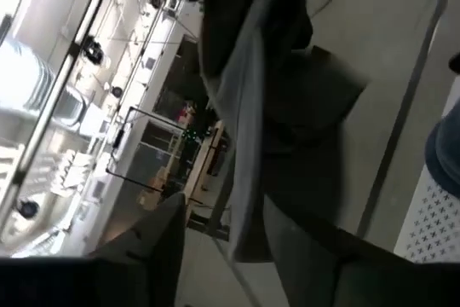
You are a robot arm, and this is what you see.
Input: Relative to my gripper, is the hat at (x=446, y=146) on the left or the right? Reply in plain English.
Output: To center on the hat at (x=446, y=146), the arm must translate right.
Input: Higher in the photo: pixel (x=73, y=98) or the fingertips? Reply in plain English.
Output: In the photo, pixel (x=73, y=98) appears higher than the fingertips.
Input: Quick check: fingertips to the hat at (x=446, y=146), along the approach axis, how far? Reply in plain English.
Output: The axial distance from the jaws to the hat at (x=446, y=146) is 180 millimetres.
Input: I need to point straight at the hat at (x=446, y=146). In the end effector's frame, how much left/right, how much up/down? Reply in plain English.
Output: To center the hat at (x=446, y=146) on the tool axis, the gripper moves 252 millimetres right and 33 millimetres down.
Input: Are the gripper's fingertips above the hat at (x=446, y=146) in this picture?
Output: No.
